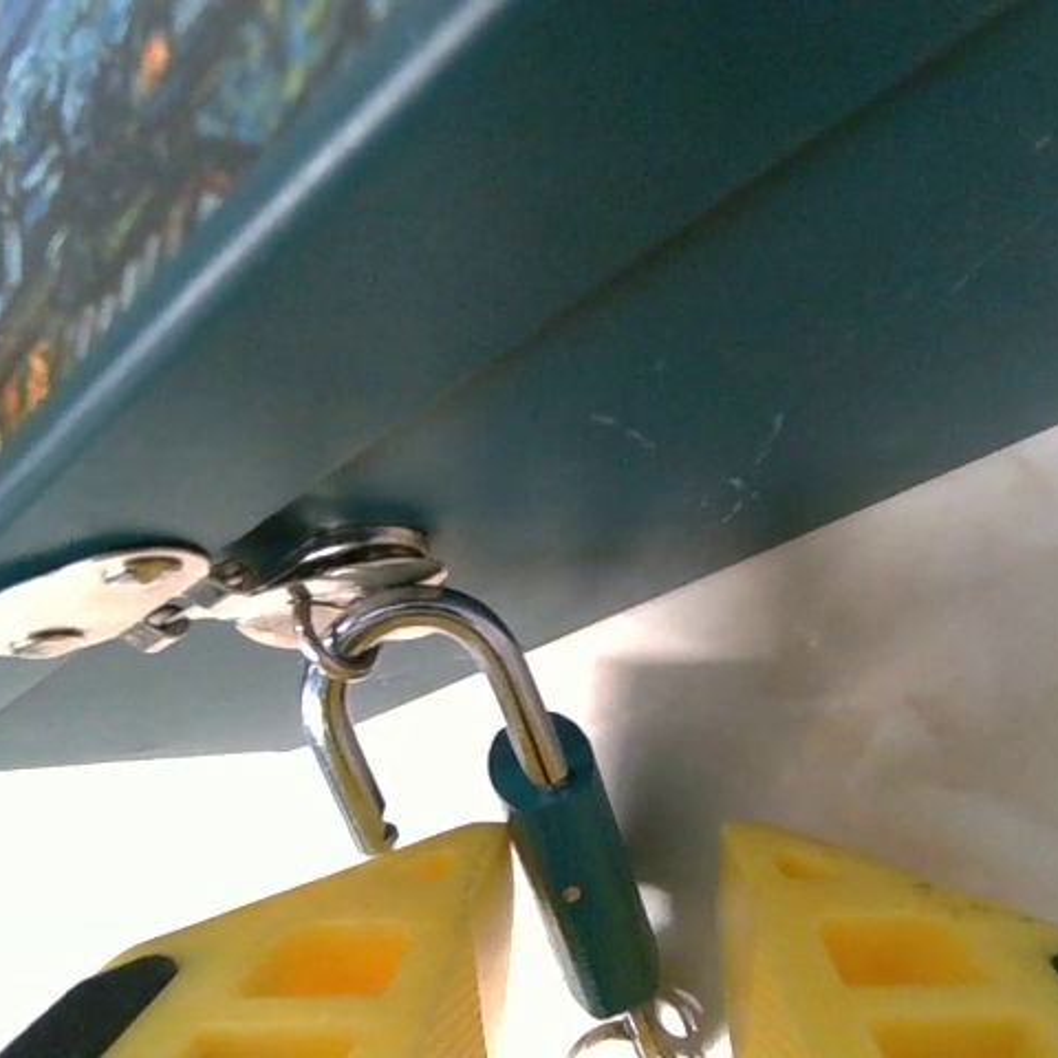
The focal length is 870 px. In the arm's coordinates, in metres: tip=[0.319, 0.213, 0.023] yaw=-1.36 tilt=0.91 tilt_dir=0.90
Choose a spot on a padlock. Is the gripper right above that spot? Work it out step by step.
Padlock: pixel (576, 882)
Spot straight below the gripper: (619, 865)
Offset right in the image ≈ 0.001 m
Offset up in the image ≈ -0.001 m
Image right, in the arm's axes = (cos(yaw), sin(yaw)) = (cos(-1.36), sin(-1.36)) = (0.209, -0.978)
Image up, in the arm's axes = (-sin(yaw), cos(yaw)) = (0.978, 0.209)
Move = offset right × image right + offset up × image up = 0.001 × (0.209, -0.978) + (-0.001) × (0.978, 0.209) = (-0.001, -0.001) m
Target = tip + move = (0.319, 0.213) + (-0.001, -0.001) = (0.318, 0.212) m
Distance to move = √((-0.001)² + (-0.001)²) = 0.001 m
Lined up (within 0.02 m)? 0.001 < 0.02, so yes
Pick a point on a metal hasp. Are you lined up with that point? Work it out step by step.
Metal hasp: pixel (316, 552)
Spot straight below the gripper: (619, 865)
Offset right in the image ≈ -0.003 m
Offset up in the image ≈ 0.029 m
Image right, in the arm's axes = (cos(yaw), sin(yaw)) = (cos(-1.36), sin(-1.36)) = (0.209, -0.978)
Image up, in the arm's axes = (-sin(yaw), cos(yaw)) = (0.978, 0.209)
Move = offset right × image right + offset up × image up = -0.003 × (0.209, -0.978) + 0.029 × (0.978, 0.209) = (0.028, 0.009) m
Target = tip + move = (0.319, 0.213) + (0.028, 0.009) = (0.347, 0.222) m
Distance to move = √(0.028² + 0.009²) = 0.029 m
Lined up (within 0.02 m)? 0.029 ≥ 0.02, so no
